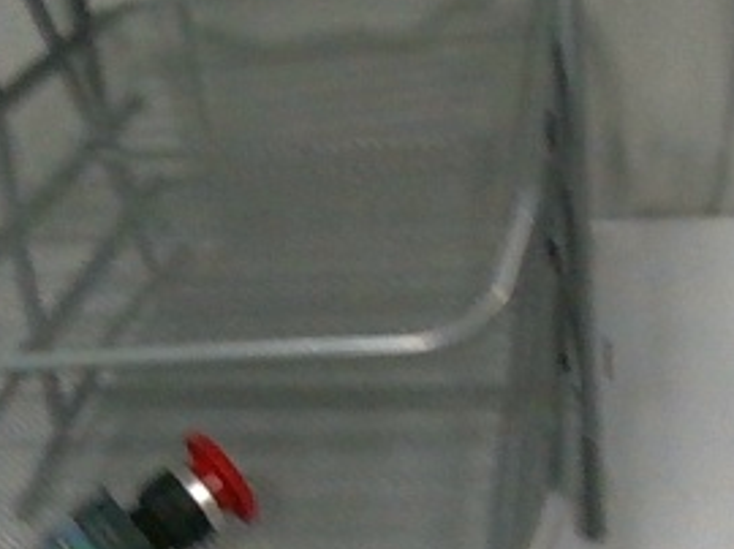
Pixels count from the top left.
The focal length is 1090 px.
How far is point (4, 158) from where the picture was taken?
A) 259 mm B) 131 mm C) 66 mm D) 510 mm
D
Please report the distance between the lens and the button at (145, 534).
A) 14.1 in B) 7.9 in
A
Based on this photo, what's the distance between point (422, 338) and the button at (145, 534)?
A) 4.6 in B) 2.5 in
A
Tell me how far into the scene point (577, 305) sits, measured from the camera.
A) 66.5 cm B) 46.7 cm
B
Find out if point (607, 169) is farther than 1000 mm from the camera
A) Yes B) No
B
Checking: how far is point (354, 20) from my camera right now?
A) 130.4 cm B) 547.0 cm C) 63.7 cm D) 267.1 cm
C
